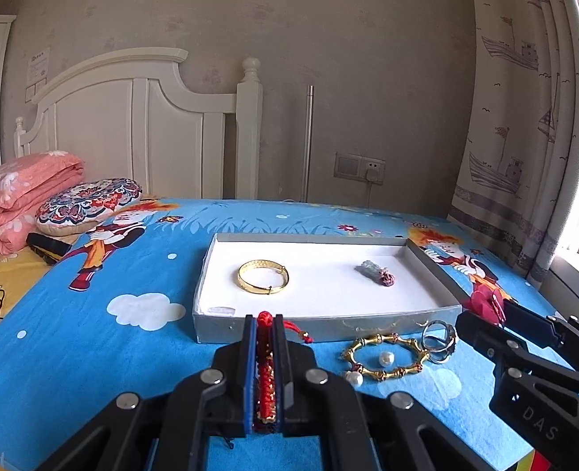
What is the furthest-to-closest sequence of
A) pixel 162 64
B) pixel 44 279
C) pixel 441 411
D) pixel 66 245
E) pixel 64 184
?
pixel 64 184 → pixel 162 64 → pixel 66 245 → pixel 44 279 → pixel 441 411

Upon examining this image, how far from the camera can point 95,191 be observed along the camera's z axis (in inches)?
26.46

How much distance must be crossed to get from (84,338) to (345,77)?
38.49 inches

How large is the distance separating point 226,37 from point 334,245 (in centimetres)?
90.1

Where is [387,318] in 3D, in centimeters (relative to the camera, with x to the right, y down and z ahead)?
(9.0, 7.3, 23.0)

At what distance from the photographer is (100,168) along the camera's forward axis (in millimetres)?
985

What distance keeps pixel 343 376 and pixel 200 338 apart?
12.5 centimetres

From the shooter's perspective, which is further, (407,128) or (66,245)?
(407,128)

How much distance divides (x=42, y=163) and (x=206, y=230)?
0.95m

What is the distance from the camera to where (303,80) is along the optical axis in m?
0.84

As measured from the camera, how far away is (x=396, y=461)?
1.73 inches

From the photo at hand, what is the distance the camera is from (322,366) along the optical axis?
0.684 feet

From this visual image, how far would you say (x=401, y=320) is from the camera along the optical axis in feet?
0.78

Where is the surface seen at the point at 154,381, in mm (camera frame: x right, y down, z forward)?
(-103, 112, 171)

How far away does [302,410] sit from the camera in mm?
60

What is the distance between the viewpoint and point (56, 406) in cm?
11.9
